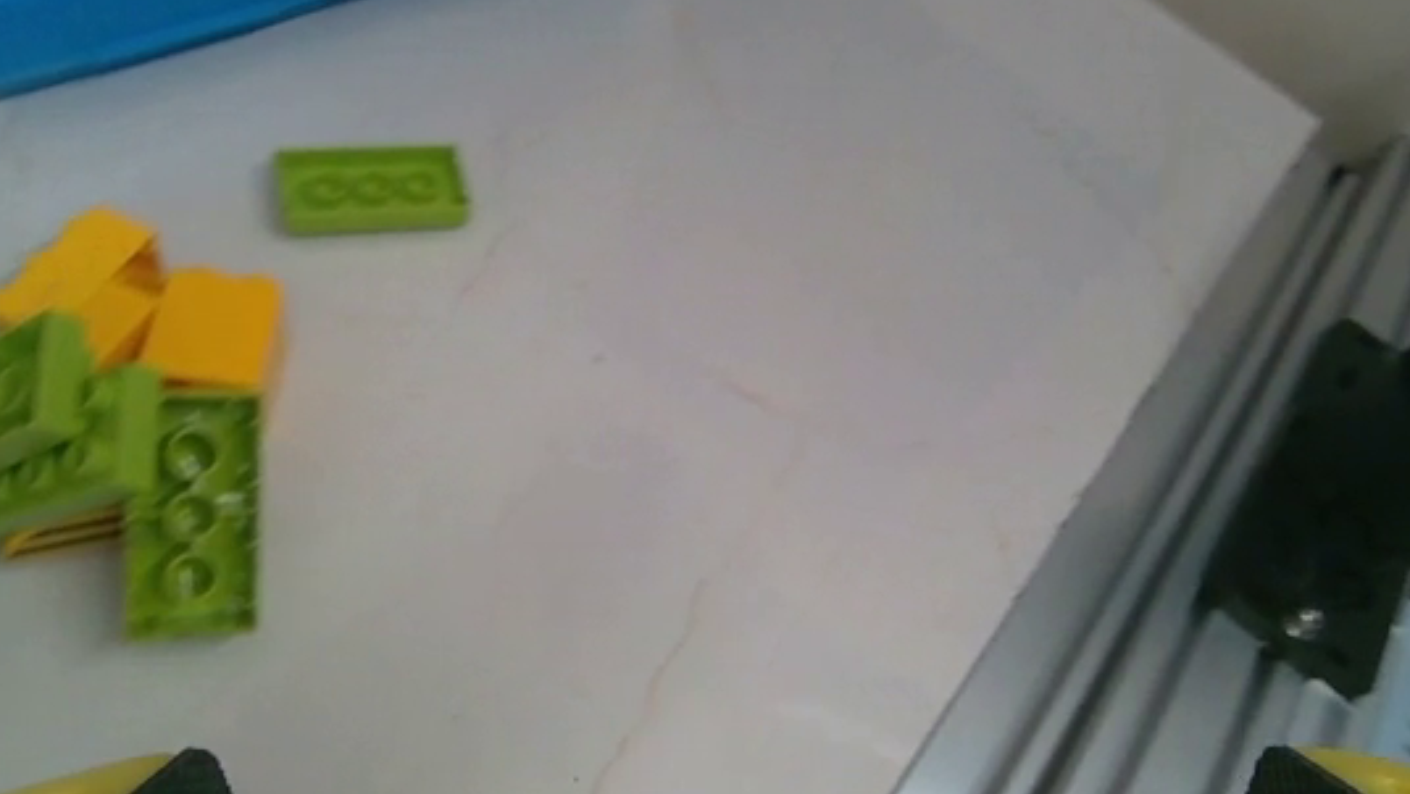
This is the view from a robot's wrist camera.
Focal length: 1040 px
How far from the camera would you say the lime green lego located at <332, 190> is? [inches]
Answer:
14.3 in.
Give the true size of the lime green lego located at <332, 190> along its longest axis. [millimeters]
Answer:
About 65 mm.
